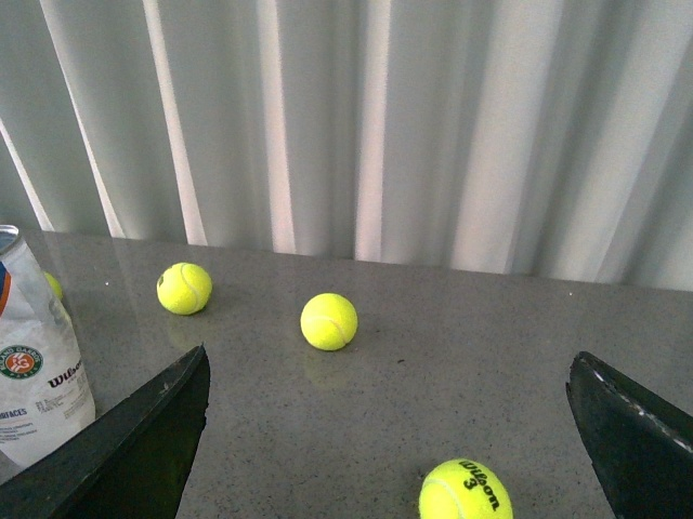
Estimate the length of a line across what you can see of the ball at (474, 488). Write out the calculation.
Real size: about 6.0 cm
Endpoints: (420, 488), (505, 488)
Apparent size = 505 - 420 = 85 px
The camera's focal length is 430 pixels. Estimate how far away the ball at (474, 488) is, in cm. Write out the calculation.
Distance from the camera = focal length * real size / apparent size = 430 * 6.0 / 85 = 30.4 cm
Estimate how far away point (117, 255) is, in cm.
70.5
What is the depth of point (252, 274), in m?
0.67
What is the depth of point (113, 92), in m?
0.63
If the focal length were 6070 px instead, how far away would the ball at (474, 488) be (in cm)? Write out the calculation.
Distance from the camera = focal length * real size / apparent size = 6070 * 6.0 / 85 = 428.5 cm
